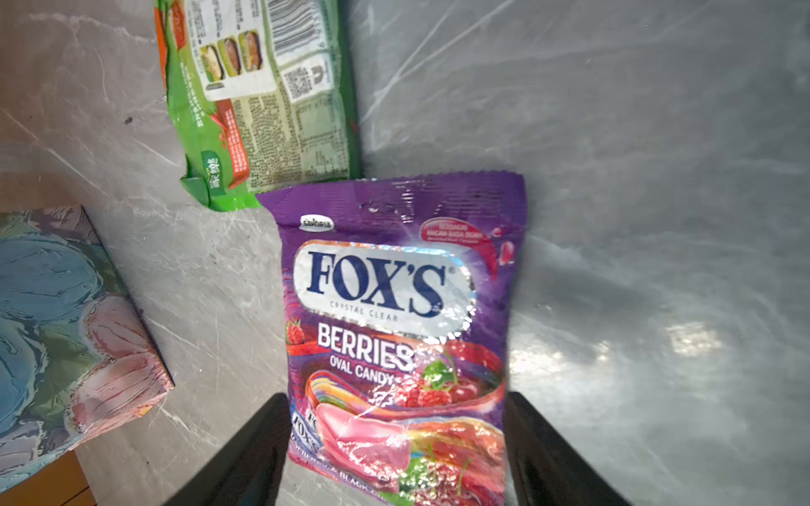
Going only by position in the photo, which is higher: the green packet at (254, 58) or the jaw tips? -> The green packet at (254, 58).
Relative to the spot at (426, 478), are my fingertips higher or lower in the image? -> Higher.
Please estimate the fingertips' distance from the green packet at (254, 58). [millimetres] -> 168 millimetres.
